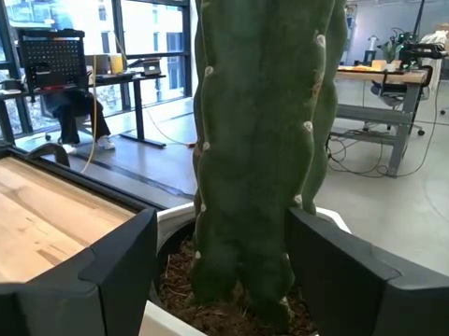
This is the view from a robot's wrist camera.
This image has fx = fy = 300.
If the gripper were to line up with the cactus located at <265, 140>, would it shift left or right?
(A) left
(B) right
B
In gripper-forward terms, how far away is the cactus located at <265, 140> from the tips?
(A) 21.5 cm
(B) 11.5 cm
(C) 6.2 cm
(D) 3.3 cm
D
how much up/down does the arm need to go, in the gripper frame, to face the cactus located at <265, 140> straight on
(A) up 2.1 cm
(B) down 2.1 cm
A
